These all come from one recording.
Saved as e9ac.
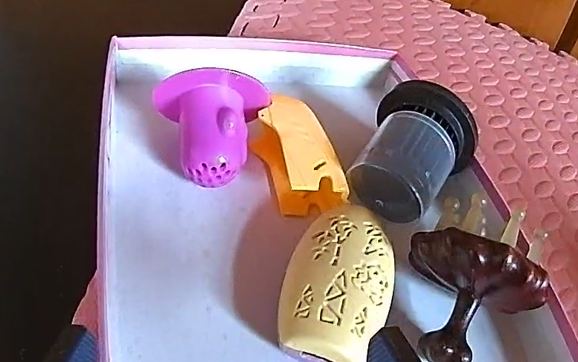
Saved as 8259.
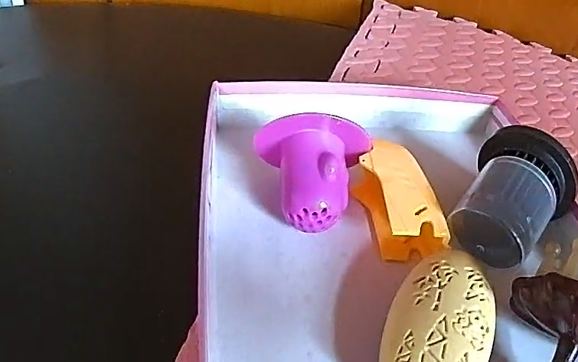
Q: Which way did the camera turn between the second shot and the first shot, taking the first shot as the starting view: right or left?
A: left
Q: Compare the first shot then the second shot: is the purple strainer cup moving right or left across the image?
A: right
